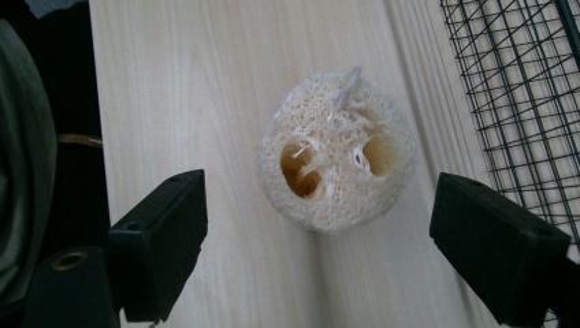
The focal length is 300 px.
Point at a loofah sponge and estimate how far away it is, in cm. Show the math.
Position in the image: (335, 161)
Edges: (279, 211), (390, 100)
Size in the image = √((390 - 279)² + (211 - 100)²) = 157 px
Physical size ≈ 5.9 cm
Distance = focal length × physical size / size in the image = 300 × 5.9 / 157 = 11.3 cm
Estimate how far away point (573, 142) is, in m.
0.19
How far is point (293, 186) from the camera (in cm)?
11.6
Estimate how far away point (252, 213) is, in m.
0.19
